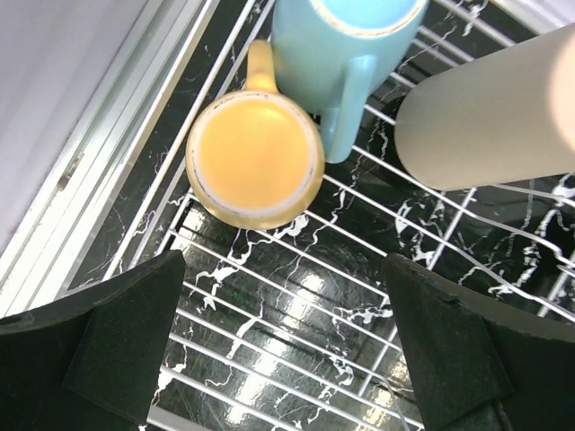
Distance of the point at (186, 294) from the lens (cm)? 28.1 cm
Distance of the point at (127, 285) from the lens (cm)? 10.3 cm
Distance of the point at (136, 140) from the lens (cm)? 26.9 cm
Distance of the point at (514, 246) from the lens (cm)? 30.7 cm
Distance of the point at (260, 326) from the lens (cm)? 28.9 cm
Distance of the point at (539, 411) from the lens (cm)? 6.3 cm
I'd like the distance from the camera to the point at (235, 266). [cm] 27.8 cm
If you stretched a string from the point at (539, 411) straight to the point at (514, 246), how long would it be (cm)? 28.8 cm
